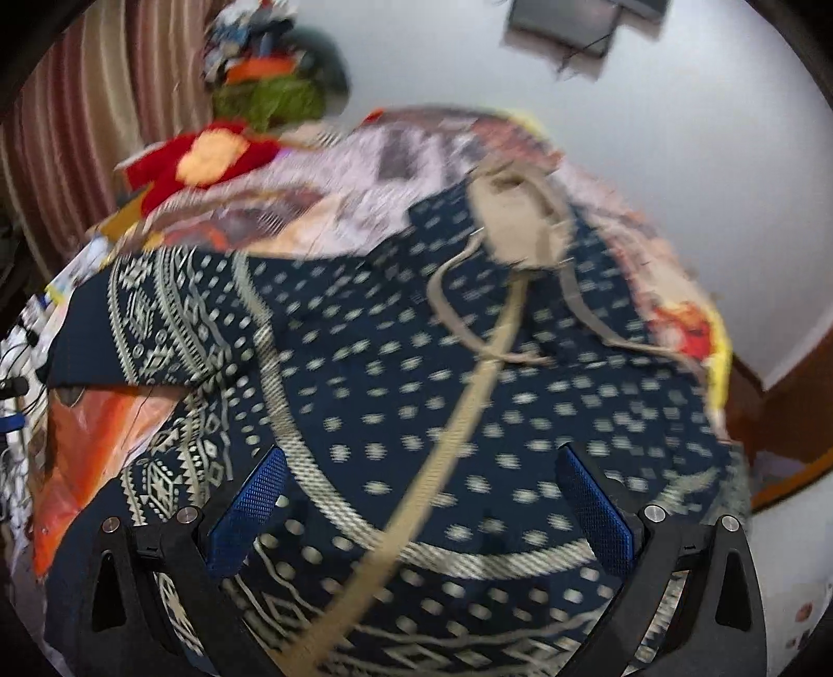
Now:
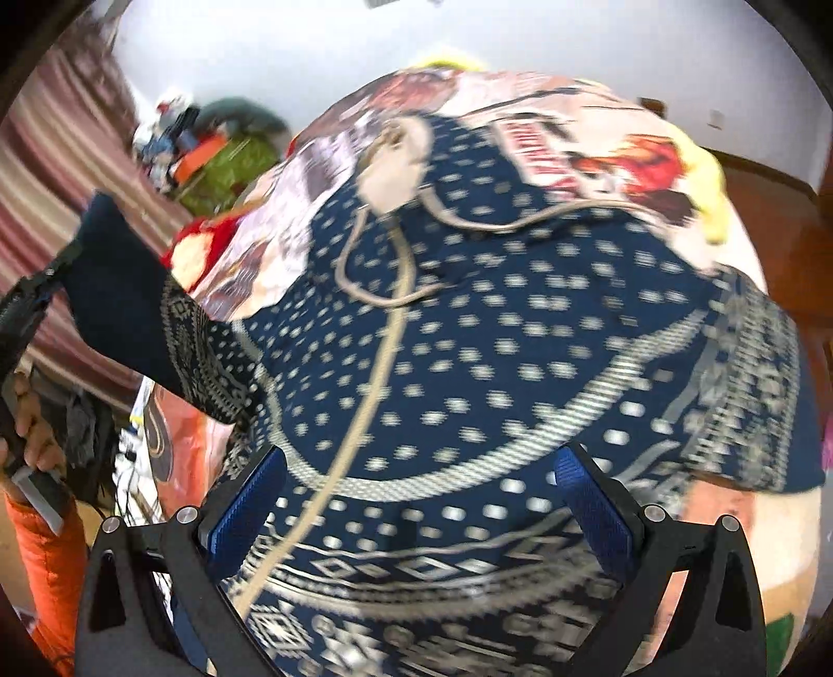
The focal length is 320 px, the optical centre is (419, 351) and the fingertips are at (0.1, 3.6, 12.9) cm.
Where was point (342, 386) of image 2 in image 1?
[404, 418]
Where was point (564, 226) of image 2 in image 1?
[656, 365]
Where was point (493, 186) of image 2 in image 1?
[612, 297]
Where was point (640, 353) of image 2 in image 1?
[683, 486]
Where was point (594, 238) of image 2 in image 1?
[670, 384]
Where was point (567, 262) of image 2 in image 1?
[648, 394]
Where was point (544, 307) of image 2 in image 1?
[628, 425]
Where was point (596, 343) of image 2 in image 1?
[659, 470]
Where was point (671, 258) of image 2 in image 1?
[705, 422]
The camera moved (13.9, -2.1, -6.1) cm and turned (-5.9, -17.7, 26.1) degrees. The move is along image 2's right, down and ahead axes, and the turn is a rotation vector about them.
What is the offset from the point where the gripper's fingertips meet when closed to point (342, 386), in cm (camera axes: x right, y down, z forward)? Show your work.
In image 1: (404, 418)
Lens distortion: small
Without the rotation = (404, 418) rotated by (5.9, 17.7, -26.1) degrees = (526, 364)
Shift in x = 526 − 342 = 184 px
Pixels from centre = 526 − 419 = 107 px
Depth = (focal length × move right − pixels from centre × move ahead) / shift = (320 × 13.9 − 107 × (-6.1)) / 184 = (4448 − (-652.7)) / 184 = 5100.7 / 184 = 27.7 cm
Right of the camera ≈ -6.9 cm
Down from the camera ≈ 3.1 cm
Offset = (right, down, depth) − fingertips = (-6.9, 3.1, 27.7) − (0.1, 3.6, 12.9) = (-7.0, -0.5, 14.8) cm
Would the fingertips close on that exact spot? no
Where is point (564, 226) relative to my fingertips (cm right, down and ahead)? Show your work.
In image 1: (656, 365)
Lens distortion: too large to triangulate
Depth ≈ 21.2 cm
Right of the camera ≈ 11.0 cm
Down from the camera ≈ -9.5 cm
Offset = (right, down, depth) − fingertips = (11.0, -9.5, 21.2) − (0.1, 3.6, 12.9) = (10.9, -13.1, 8.3) cm
Would the fingertips close on that exact spot? no
